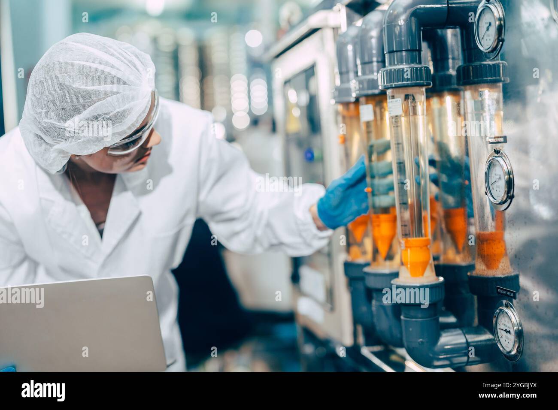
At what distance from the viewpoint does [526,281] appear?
935 millimetres

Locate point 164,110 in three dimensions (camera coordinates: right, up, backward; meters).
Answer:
(-0.30, 0.25, -1.28)

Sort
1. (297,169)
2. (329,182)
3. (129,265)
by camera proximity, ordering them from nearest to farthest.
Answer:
1. (129,265)
2. (329,182)
3. (297,169)

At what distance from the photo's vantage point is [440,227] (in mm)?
1124

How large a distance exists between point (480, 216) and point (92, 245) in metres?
0.90

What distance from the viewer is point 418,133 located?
1021 mm

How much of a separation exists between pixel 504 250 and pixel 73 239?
3.16 feet

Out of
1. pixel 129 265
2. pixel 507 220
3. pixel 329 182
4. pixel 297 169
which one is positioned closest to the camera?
pixel 507 220

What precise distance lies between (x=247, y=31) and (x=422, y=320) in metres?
2.44

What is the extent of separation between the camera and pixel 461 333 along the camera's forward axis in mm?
1021

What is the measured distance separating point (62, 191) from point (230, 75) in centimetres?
198

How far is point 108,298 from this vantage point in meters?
1.03

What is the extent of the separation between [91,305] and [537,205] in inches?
35.8

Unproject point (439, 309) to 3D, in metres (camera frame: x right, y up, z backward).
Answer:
(0.36, -0.23, -1.08)

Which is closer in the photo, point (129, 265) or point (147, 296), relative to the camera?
point (147, 296)

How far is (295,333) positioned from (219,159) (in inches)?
73.5

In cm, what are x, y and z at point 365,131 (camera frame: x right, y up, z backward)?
(21, 18, -119)

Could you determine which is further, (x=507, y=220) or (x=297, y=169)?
(x=297, y=169)

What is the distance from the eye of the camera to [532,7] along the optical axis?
878 mm

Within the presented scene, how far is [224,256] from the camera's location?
2805 mm

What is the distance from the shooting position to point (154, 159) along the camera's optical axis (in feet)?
4.09

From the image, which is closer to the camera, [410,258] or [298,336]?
[410,258]

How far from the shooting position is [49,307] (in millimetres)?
1024
